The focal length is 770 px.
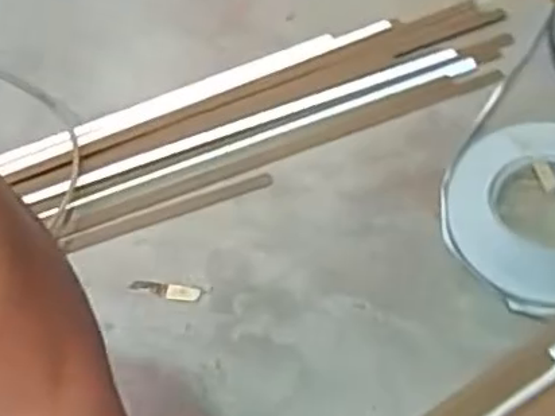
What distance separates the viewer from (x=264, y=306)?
104.3 centimetres

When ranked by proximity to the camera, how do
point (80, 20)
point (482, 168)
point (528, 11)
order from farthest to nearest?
point (80, 20), point (528, 11), point (482, 168)

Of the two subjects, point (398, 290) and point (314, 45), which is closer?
point (398, 290)

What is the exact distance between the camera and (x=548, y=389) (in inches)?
23.50

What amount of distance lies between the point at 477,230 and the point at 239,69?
465 millimetres

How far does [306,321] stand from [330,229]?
0.14 metres

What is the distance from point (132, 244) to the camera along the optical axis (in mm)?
1101

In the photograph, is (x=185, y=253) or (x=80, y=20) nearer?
(x=185, y=253)

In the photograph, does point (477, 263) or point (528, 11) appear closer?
point (477, 263)

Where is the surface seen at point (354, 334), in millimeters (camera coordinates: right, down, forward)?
(102, 165, 1006)

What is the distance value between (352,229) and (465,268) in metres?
0.17

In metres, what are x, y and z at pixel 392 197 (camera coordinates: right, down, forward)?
(0.165, -0.015, 1.087)

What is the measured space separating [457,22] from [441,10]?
0.134ft

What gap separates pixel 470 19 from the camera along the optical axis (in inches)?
48.73

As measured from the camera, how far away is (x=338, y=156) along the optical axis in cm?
113.0

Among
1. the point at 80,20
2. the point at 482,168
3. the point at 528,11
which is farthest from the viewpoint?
the point at 80,20

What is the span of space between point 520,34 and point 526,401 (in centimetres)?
77.2

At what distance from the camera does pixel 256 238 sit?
109.3 centimetres

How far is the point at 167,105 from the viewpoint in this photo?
3.996ft

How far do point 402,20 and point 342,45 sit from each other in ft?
0.38

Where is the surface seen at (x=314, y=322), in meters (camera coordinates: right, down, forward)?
(0.050, 0.151, 1.024)

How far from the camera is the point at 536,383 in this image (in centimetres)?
59.4

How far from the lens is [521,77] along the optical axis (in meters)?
1.15
